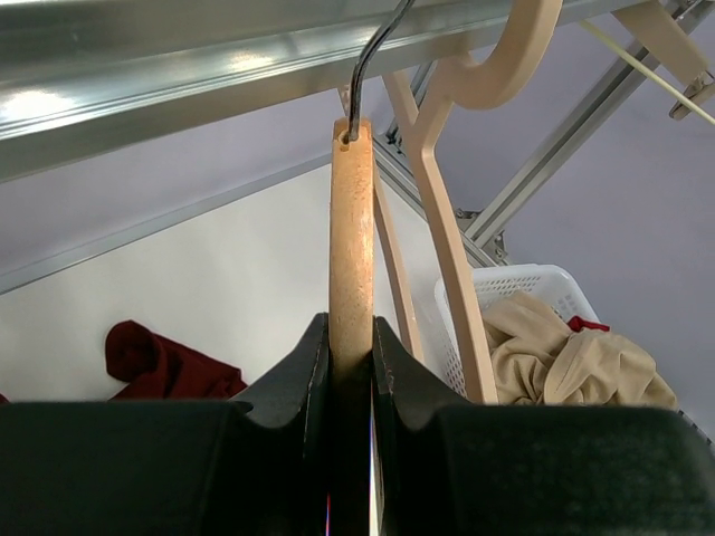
Operator: how far away is point (110, 47) from the camera in this shot
(1) 3 in
(2) 4 in
Robot: (1)
Operator: I'd like to know how much farther point (36, 252) is than point (240, 28) from where the camera is.
(1) 38 in
(2) 56 in
(3) 18 in
(4) 26 in
Robot: (3)
Operator: How far is point (55, 297) from me, looking through this camera?
(1) 21 in
(2) 41 in
Robot: (1)
Operator: Please report the distance between the lens and point (45, 159).
(1) 2 in
(2) 3 in
Robot: (2)
Operator: What depth does the camera see point (623, 172) at?
(1) 49 in
(2) 25 in
Robot: (2)
Operator: Measure the straight-line distance from point (623, 172) to point (110, 47).
(1) 14 in
(2) 29 in
Robot: (2)
Operator: Please compute the straight-line distance between point (36, 252) and point (45, 159).
(1) 14 in
(2) 23 in
Robot: (2)
Operator: How far from point (649, 222) is point (55, 297)?
(1) 33 in
(2) 8 in
(3) 16 in
(4) 67 in
Robot: (1)
